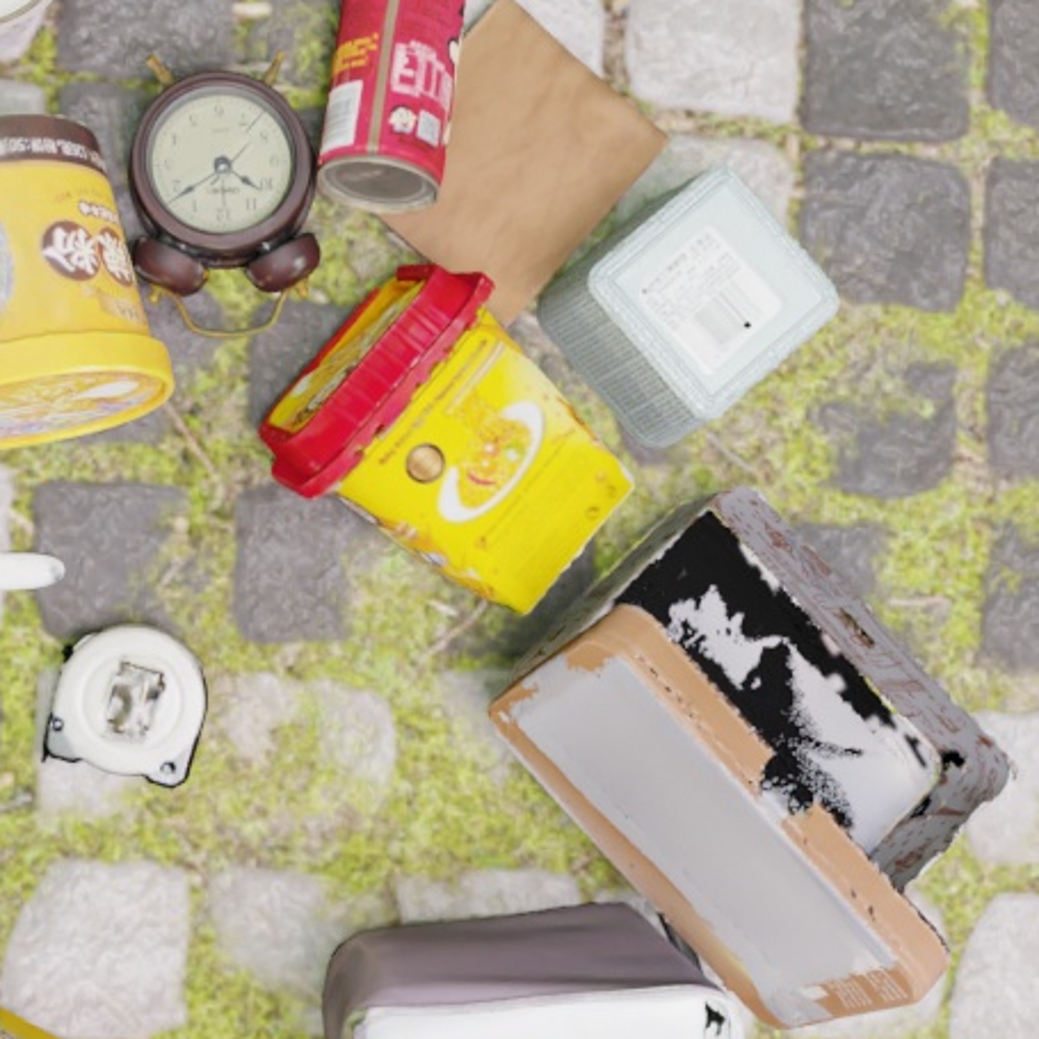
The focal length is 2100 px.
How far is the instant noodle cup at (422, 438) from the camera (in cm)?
87.7
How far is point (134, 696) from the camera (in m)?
0.874
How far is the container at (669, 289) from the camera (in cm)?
88.5
